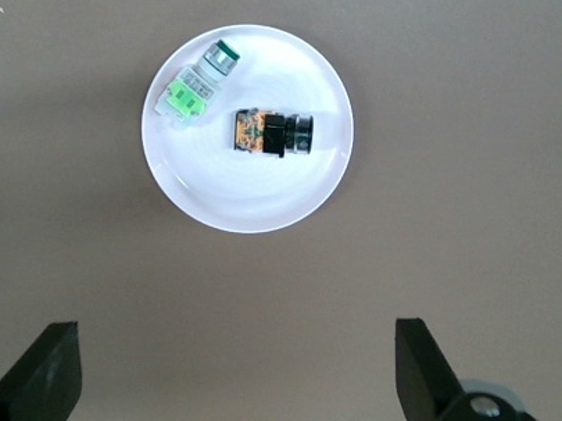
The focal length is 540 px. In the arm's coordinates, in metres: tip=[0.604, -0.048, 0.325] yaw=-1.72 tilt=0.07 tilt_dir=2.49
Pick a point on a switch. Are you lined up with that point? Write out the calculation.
Switch: pixel (272, 132)
Spot straight below the gripper: (267, 143)
Offset right in the image: about 0.005 m
Offset up in the image: about 0.009 m
Image right, in the arm's axes = (cos(yaw), sin(yaw)) = (cos(-1.72), sin(-1.72)) = (-0.149, -0.989)
Image up, in the arm's axes = (-sin(yaw), cos(yaw)) = (0.989, -0.149)
Move = offset right * image right + offset up * image up = 0.005 * (-0.149, -0.989) + 0.009 * (0.989, -0.149) = (0.008, -0.006) m
Target = tip + move = (0.604, -0.048) + (0.008, -0.006) = (0.612, -0.054) m
Length of the move = sqrt(0.008^2 + (-0.006)^2) = 0.010 m
Lined up (within 0.02 m)? 0.010 < 0.02, so yes
